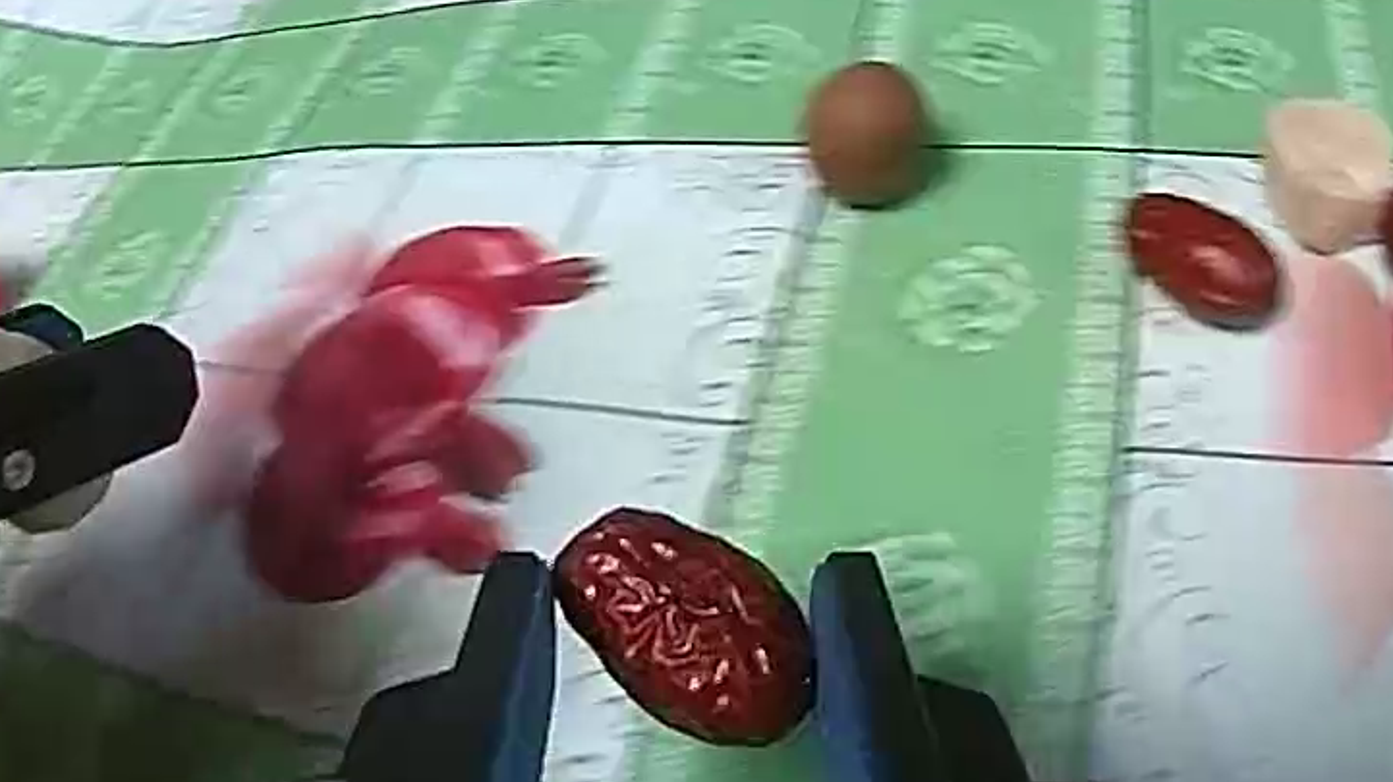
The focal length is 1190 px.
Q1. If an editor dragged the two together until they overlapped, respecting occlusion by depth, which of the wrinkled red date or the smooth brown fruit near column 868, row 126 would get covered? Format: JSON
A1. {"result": "the smooth brown fruit"}

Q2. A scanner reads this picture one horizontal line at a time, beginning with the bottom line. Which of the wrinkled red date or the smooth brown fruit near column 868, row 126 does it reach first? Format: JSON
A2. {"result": "the wrinkled red date"}

